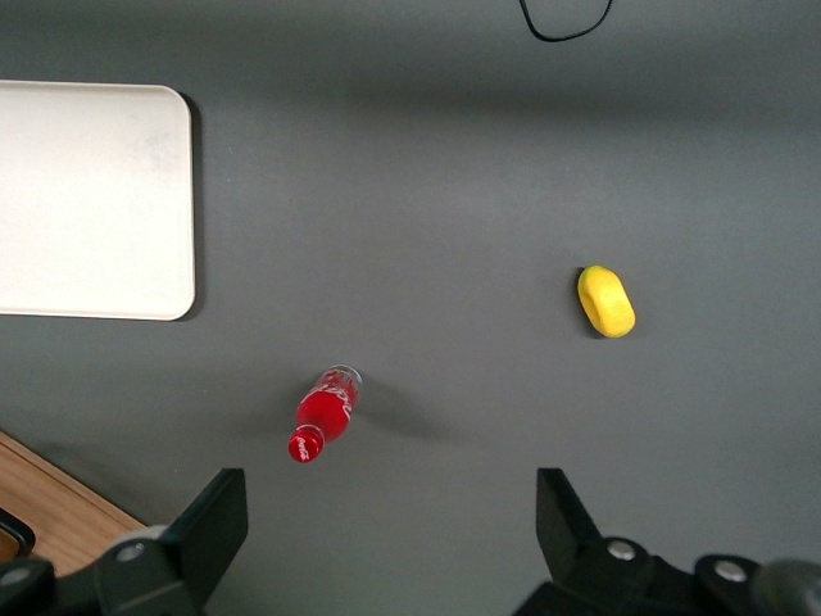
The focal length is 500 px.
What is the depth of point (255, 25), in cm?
55.5
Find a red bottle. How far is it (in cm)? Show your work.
Pixel: (323, 411)
Endpoints: (304, 398), (344, 430)
Size in the image = √((344 - 304)² + (430 - 398)²) = 51 px
Physical size ≈ 5.1 cm
Depth = focal length × physical size / size in the image = 500 × 5.1 / 51 = 50.0 cm
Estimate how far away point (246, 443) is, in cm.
62.3
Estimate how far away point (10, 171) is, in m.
0.58
